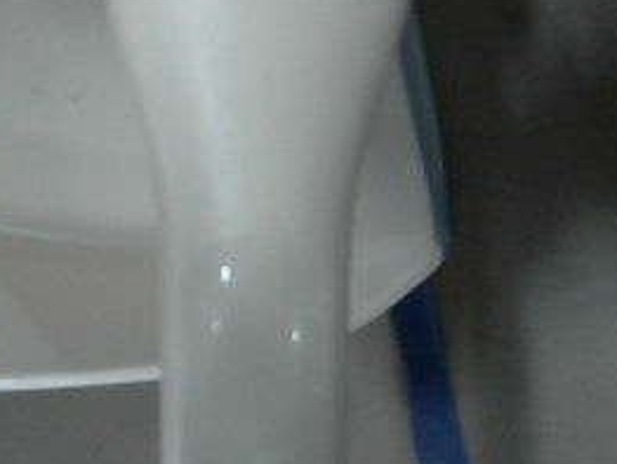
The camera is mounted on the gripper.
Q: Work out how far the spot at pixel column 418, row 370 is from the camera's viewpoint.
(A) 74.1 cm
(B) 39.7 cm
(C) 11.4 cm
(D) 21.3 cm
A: D
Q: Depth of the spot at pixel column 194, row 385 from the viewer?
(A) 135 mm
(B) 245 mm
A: A
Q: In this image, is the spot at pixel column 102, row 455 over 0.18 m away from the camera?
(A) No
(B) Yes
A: B
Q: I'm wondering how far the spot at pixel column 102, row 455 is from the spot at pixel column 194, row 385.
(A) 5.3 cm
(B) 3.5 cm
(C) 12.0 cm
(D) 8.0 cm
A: C
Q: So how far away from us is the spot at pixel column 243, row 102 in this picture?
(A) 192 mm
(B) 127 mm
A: B
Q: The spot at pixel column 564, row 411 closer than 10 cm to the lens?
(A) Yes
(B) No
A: B
